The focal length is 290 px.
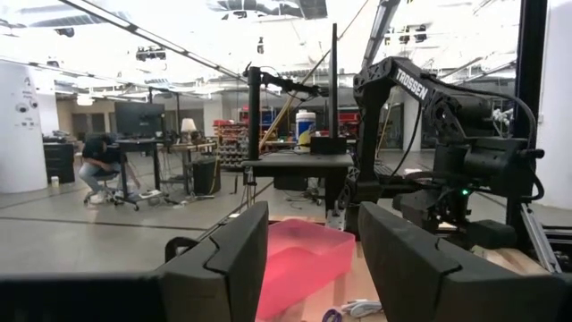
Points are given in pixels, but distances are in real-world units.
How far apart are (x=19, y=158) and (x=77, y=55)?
1726mm

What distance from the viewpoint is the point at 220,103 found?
4729 millimetres

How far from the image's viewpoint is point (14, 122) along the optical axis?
3.951 metres

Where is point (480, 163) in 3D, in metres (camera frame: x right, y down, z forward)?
(0.265, 0.001, 0.397)

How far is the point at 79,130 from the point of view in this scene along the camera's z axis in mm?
4638

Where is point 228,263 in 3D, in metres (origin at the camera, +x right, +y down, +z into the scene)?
(-0.013, 0.021, 0.061)

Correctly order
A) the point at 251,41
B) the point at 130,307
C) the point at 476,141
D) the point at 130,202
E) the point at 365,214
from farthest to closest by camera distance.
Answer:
the point at 251,41 > the point at 130,202 > the point at 476,141 > the point at 365,214 > the point at 130,307

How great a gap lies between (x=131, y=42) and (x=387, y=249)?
5464 millimetres

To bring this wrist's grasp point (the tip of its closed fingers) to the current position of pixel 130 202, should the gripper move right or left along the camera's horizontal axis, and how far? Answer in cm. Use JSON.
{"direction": "left", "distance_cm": 190.5}

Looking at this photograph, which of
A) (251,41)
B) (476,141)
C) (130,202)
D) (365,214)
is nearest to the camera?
(365,214)

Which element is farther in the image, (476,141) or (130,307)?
(476,141)

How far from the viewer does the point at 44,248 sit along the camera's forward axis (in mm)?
2432

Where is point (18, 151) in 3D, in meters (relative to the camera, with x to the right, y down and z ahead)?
(-3.782, -0.154, 4.002)

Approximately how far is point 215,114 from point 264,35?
144.9 centimetres

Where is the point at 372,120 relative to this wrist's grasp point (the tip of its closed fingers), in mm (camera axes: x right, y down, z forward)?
(175, -113, 533)

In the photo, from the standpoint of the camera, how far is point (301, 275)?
1.478 feet

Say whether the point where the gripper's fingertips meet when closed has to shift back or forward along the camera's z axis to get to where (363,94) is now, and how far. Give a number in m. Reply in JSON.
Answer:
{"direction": "forward", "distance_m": 0.525}

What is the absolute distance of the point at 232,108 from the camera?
4.787 meters

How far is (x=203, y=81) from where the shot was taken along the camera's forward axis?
476.2 centimetres

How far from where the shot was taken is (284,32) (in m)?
4.316

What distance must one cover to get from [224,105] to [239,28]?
1.210 metres

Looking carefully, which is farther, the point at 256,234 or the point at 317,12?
the point at 317,12

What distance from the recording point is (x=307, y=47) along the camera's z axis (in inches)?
171.49

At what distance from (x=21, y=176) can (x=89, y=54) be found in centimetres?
205.8

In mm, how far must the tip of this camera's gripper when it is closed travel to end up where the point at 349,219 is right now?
606

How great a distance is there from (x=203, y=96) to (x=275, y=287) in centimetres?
466.5

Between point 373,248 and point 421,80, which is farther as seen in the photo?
point 421,80
